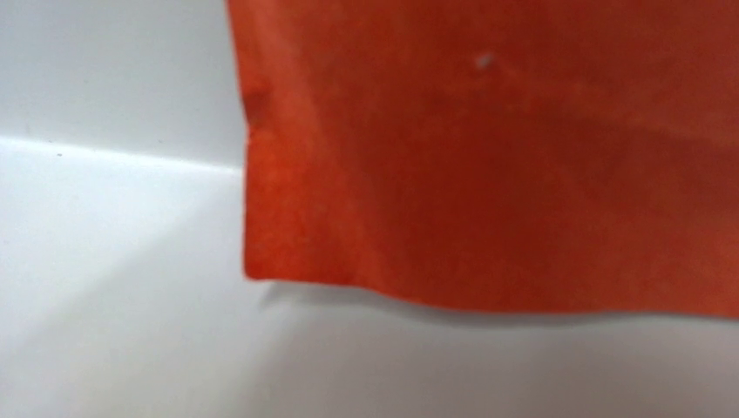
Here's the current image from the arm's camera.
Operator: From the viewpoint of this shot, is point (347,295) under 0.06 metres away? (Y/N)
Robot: Y
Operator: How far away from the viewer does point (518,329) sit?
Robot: around 0.033 metres
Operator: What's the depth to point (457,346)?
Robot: around 0.032 metres
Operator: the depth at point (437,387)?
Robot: around 0.030 metres
